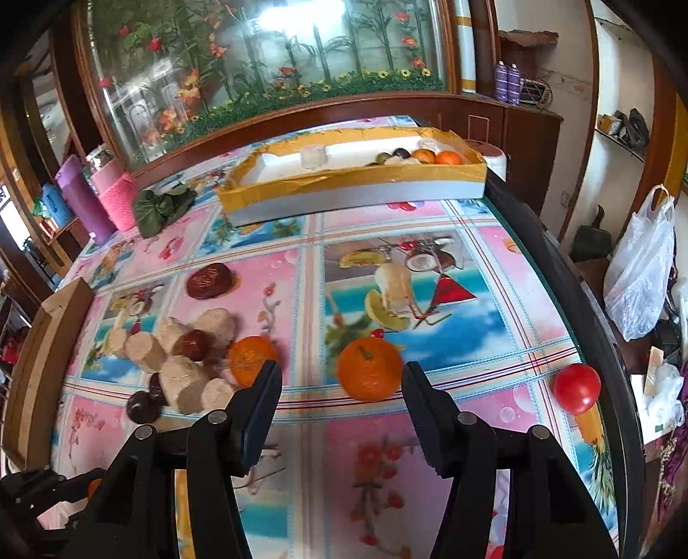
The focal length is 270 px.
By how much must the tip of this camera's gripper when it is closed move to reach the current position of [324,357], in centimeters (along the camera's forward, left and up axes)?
(3.4, 1.1, -0.2)

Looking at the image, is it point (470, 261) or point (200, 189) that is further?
point (200, 189)

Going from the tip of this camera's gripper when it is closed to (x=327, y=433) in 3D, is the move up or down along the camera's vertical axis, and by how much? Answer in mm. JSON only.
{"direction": "down", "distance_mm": 39}

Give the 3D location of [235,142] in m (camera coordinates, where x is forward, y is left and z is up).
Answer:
(1.021, 0.490, 0.722)

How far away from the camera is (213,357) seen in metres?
0.17

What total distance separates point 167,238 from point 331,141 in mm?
286

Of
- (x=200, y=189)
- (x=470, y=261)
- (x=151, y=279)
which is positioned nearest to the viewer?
(x=470, y=261)

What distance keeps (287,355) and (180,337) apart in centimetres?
7.9

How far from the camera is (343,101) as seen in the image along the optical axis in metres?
0.93

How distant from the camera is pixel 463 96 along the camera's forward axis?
87.5cm

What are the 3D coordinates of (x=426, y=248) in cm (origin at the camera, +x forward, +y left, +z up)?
(21.0, -7.2, 4.0)

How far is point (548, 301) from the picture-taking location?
15.6 centimetres

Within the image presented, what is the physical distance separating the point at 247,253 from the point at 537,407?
26.7 cm

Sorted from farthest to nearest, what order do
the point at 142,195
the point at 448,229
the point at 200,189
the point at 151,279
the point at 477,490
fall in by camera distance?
the point at 200,189 > the point at 142,195 > the point at 151,279 > the point at 448,229 > the point at 477,490

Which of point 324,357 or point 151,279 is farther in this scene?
point 151,279

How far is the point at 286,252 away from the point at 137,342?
155 millimetres

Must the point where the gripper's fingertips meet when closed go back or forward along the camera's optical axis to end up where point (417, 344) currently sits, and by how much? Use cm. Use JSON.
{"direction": "forward", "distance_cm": 2.8}

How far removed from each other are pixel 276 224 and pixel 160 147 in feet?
4.46

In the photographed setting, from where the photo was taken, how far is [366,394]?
0.423 ft

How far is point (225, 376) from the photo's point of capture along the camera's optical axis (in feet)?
0.54

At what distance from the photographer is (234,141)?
1012 mm

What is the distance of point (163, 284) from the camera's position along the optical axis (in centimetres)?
24.2

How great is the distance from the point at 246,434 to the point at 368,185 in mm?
236

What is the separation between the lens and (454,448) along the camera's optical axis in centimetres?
6.6

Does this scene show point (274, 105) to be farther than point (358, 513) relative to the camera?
Yes

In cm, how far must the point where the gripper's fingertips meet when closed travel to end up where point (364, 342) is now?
1.8

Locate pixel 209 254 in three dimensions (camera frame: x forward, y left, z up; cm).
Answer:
(25.9, 14.1, 4.6)
